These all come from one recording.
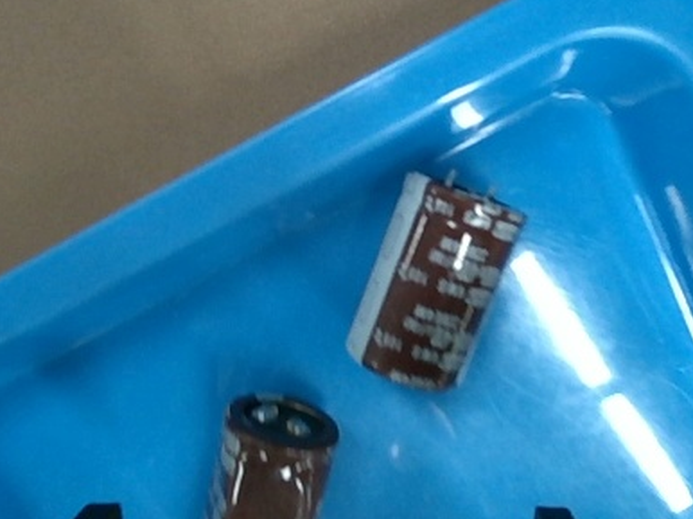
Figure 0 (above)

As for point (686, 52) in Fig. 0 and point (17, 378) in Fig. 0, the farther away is point (17, 378) in Fig. 0.
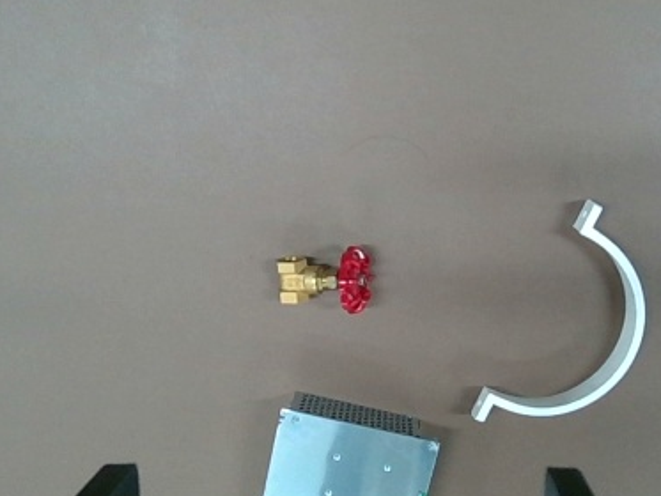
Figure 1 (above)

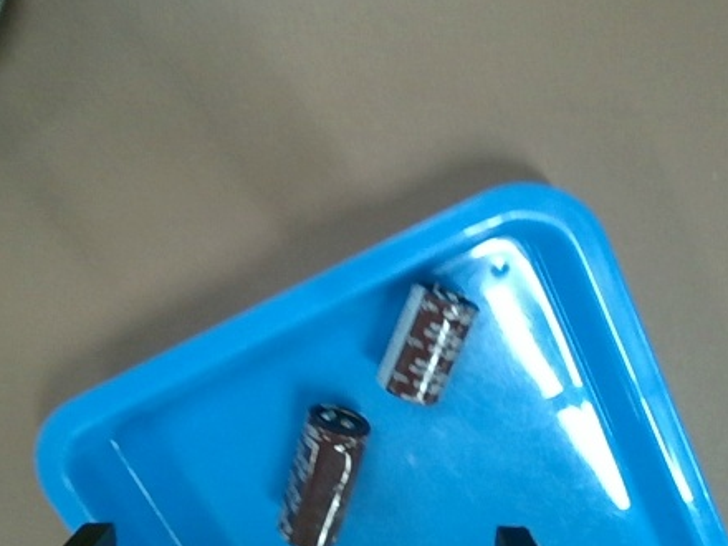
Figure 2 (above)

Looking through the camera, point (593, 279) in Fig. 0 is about 18.0 cm away.
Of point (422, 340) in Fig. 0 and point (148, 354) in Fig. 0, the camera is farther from point (148, 354) in Fig. 0.
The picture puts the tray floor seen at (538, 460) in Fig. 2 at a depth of 30.1 cm.
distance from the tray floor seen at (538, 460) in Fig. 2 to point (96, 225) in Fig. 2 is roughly 22.9 cm
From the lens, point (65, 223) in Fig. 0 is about 18.2 cm away.
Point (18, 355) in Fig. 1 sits 60.1 cm from the camera.
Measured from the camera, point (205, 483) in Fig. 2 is 30.2 cm away.
